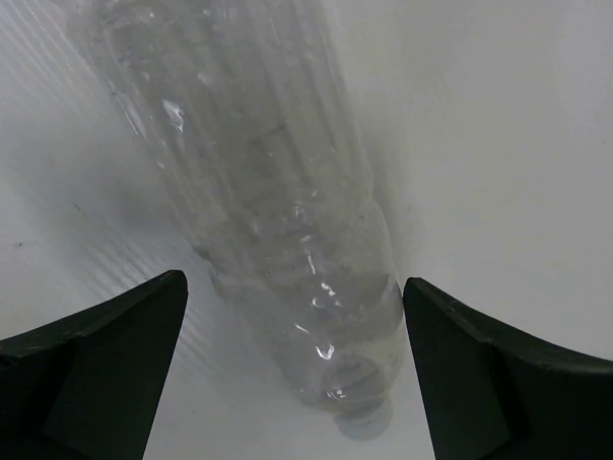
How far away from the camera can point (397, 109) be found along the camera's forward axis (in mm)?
168

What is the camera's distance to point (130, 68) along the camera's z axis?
0.136 meters

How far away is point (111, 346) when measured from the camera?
0.096 meters

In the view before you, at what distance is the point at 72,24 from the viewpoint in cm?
12.7

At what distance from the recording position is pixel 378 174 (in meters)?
0.179

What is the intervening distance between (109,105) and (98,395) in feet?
0.321

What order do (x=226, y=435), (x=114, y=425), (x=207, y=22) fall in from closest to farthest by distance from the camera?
1. (x=114, y=425)
2. (x=207, y=22)
3. (x=226, y=435)

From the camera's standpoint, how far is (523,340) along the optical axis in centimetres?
8.5

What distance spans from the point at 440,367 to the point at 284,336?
0.347 ft

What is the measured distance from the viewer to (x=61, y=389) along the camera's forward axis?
0.251 feet

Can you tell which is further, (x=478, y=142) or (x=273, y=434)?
(x=273, y=434)

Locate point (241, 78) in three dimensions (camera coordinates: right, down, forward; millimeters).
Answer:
(-23, -54, 143)

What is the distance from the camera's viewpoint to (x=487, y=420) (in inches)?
3.09

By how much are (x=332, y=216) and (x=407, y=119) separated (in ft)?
0.172

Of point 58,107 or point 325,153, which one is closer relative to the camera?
point 58,107

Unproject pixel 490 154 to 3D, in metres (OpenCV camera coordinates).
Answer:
(0.088, -0.036, 0.190)

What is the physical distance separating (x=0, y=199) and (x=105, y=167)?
3.8cm
